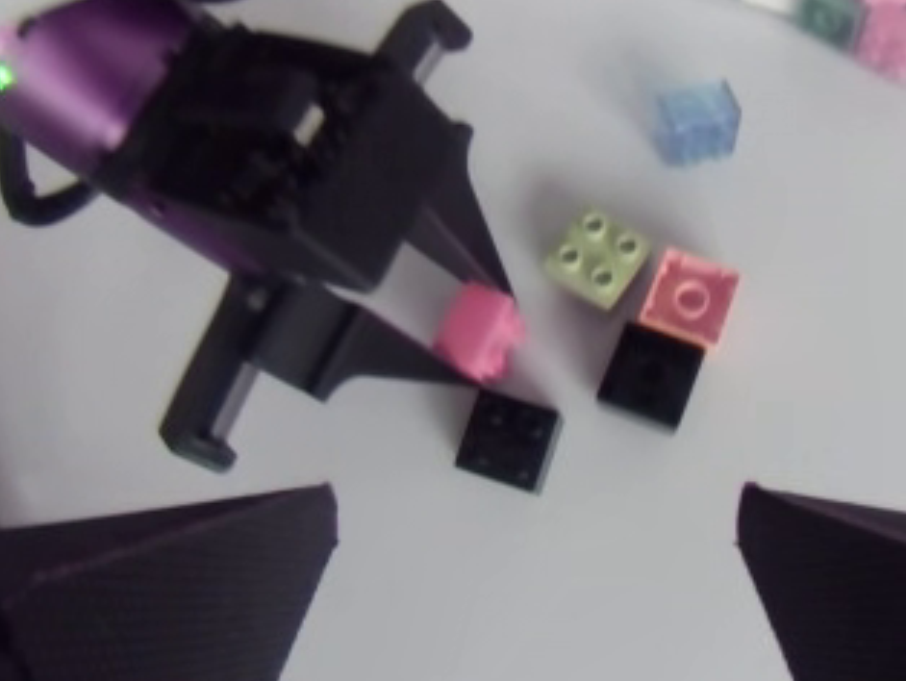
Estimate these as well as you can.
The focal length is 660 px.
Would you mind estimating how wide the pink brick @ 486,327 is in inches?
1.1 inches.
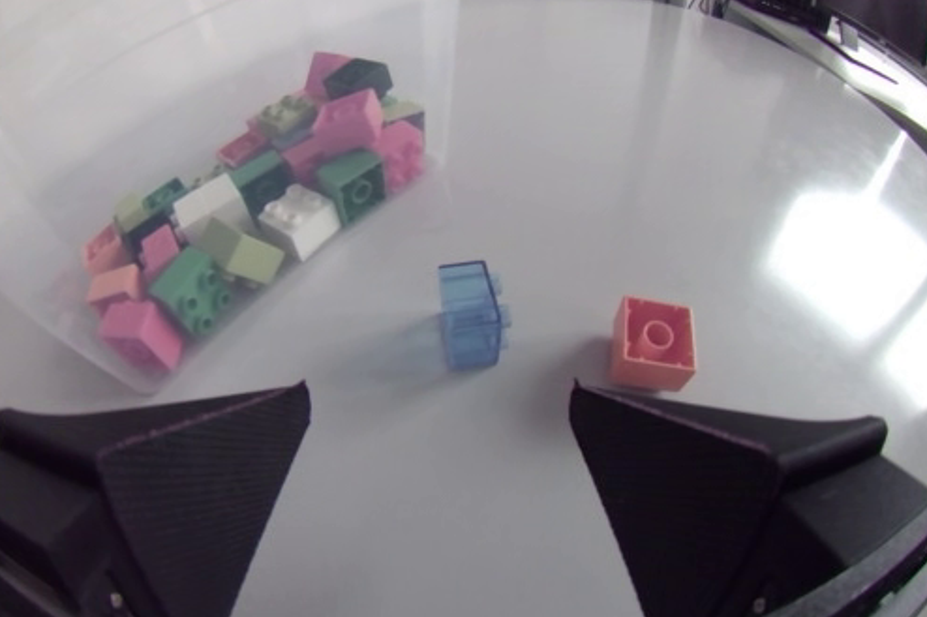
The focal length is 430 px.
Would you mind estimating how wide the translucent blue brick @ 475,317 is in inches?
0.9 inches.
